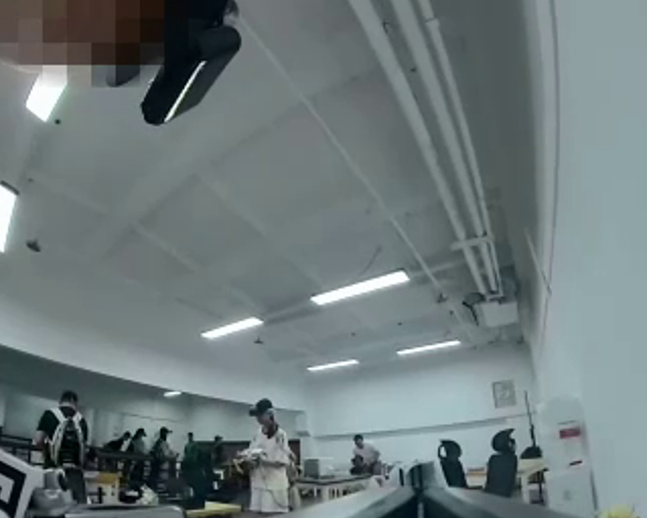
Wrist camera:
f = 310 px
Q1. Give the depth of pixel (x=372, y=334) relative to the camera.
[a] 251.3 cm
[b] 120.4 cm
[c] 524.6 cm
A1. [c]

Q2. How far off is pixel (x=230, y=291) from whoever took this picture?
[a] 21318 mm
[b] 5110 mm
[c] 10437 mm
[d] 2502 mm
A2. [b]

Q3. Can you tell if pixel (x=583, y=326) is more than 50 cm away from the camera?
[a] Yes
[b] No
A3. [a]

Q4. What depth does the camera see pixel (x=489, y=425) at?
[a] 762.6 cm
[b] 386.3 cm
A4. [b]

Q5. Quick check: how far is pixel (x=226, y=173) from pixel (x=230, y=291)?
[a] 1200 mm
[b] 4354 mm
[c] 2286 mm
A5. [c]

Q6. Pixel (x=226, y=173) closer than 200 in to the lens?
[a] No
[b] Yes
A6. [b]

